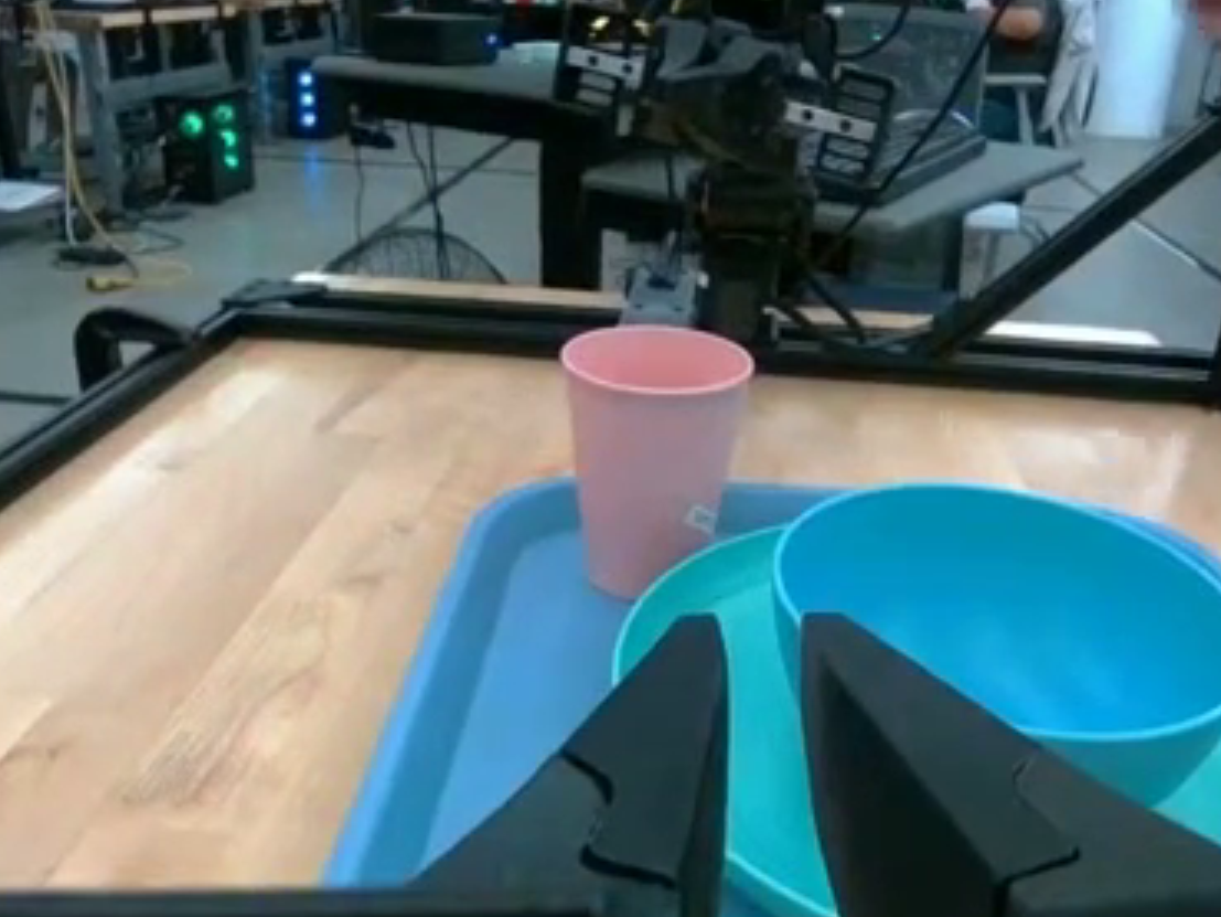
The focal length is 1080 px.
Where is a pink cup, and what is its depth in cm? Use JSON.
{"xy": [683, 405], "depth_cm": 42.3}
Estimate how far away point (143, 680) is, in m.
0.422
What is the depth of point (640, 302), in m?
0.793
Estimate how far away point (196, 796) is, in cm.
36.3
